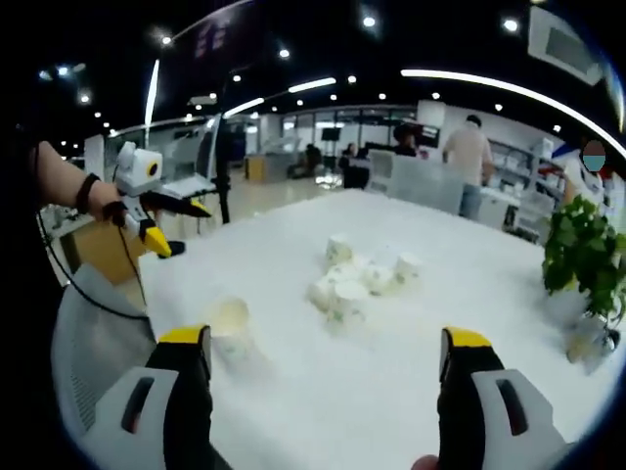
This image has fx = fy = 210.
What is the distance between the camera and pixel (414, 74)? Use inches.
98.4 inches

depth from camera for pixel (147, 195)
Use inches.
10.1 inches

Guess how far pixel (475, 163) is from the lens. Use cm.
174.4 centimeters

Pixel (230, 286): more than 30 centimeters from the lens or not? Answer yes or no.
Yes

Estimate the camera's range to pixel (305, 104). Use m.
4.916 meters

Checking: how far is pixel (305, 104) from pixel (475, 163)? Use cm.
482.8 centimeters

